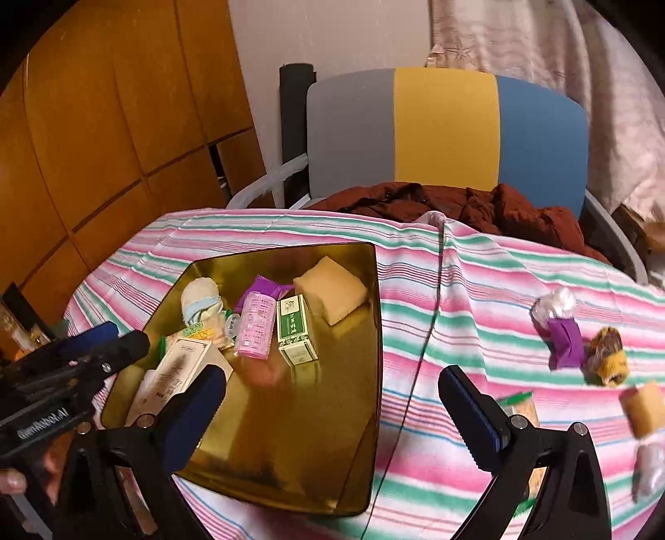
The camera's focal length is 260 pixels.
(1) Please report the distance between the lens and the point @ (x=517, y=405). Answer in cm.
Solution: 16.5 cm
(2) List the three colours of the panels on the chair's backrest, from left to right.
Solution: Grey, yellow, blue
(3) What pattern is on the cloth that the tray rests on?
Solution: Multicoloured stripes
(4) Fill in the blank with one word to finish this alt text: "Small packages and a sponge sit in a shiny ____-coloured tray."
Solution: Gold
